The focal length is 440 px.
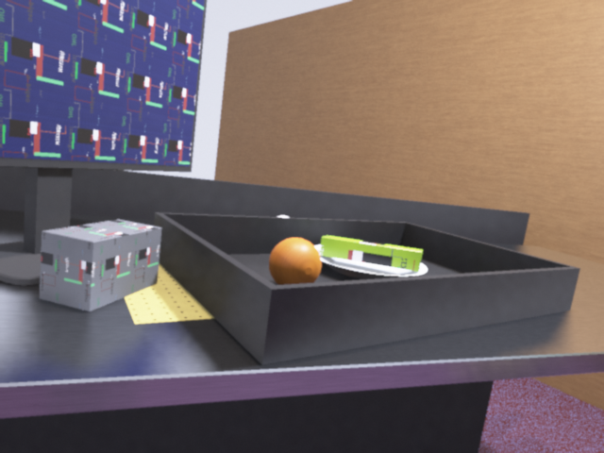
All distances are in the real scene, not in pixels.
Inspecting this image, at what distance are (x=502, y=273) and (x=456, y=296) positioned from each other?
0.100 metres

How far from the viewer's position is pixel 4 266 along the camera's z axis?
0.562 meters

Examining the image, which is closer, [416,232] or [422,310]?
[422,310]

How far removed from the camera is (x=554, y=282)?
2.291 ft

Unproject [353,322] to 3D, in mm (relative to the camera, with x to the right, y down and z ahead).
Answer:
(55, 103, 470)

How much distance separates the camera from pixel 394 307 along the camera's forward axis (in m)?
0.501

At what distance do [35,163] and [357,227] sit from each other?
0.618 meters

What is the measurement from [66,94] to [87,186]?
0.498 m

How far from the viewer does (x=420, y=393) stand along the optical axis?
1.567 m

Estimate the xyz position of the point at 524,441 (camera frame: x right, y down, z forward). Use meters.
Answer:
(1.003, 0.969, 1.974)

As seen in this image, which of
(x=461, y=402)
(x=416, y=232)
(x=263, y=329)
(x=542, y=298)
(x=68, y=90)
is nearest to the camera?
(x=263, y=329)

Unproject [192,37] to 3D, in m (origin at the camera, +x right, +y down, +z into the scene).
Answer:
(-0.210, -0.361, 0.833)

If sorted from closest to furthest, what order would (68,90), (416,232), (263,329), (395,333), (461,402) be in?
(263,329) < (395,333) < (68,90) < (416,232) < (461,402)

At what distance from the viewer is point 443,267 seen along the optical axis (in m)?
0.945

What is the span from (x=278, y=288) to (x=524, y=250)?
120.5 centimetres

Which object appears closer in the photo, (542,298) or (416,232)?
(542,298)

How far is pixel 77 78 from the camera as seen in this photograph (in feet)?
2.067

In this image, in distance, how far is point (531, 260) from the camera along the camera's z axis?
796 millimetres

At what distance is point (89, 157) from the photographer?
672 millimetres

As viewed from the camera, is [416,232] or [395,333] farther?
[416,232]

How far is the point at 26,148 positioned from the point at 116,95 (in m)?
0.172

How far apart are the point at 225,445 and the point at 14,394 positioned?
114.0 cm

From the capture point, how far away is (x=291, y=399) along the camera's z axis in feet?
4.551
